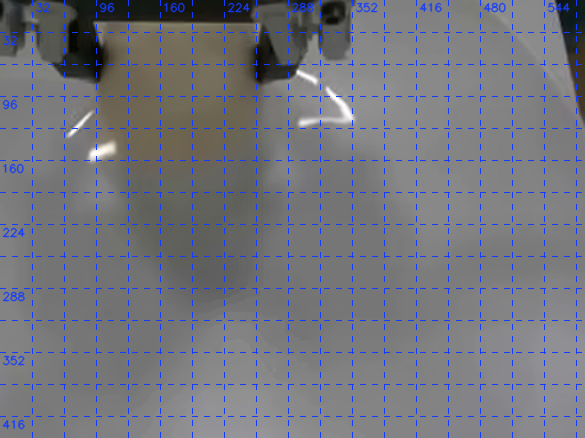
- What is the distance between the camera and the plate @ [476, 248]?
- 24.5 centimetres.
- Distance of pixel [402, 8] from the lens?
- 24.3 centimetres.
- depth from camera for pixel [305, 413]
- 23.7 centimetres.
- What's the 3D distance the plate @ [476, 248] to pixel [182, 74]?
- 14.8 centimetres.
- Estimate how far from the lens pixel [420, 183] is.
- 24.5 centimetres.
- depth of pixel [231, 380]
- 23.5 centimetres.
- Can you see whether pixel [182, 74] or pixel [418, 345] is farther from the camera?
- Pixel [418, 345].
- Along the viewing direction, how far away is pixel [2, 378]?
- 22.3 centimetres.
